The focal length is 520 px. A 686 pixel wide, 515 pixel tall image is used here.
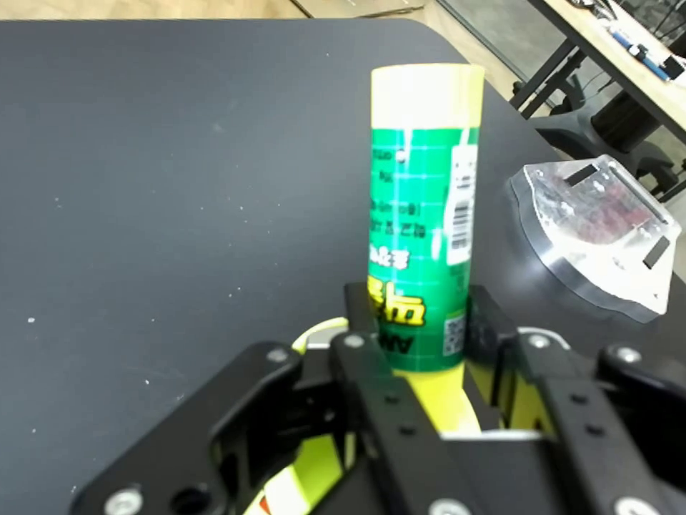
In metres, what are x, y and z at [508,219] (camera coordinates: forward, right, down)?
(0.501, 0.156, -0.036)

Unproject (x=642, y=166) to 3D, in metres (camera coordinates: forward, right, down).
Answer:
(2.833, 1.580, -0.481)

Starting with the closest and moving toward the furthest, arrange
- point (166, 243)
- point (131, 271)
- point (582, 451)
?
point (582, 451), point (131, 271), point (166, 243)

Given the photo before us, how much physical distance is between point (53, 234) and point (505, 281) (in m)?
0.33

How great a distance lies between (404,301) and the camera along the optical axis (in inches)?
6.19

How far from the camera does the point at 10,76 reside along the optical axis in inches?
12.15

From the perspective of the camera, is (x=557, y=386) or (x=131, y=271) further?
(x=131, y=271)

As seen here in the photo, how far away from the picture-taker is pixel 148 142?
0.33 metres

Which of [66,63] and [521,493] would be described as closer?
[521,493]

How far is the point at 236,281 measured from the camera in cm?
30.1

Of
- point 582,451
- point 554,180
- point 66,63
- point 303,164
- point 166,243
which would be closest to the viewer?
point 582,451

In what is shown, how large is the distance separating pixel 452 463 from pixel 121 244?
24.5cm

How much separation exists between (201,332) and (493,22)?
369.7 centimetres

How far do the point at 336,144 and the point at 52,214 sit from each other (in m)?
0.23

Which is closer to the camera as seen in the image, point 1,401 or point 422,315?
point 422,315

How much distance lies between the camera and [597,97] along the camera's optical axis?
2.79m

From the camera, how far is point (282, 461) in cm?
11.9

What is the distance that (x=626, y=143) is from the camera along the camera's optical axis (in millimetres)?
2490

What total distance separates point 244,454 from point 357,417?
0.02 meters

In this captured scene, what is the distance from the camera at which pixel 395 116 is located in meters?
0.15

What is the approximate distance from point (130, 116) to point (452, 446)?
31.5 centimetres

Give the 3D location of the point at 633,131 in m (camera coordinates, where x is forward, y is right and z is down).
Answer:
(2.430, 1.314, -0.569)

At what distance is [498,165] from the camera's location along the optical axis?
556 mm
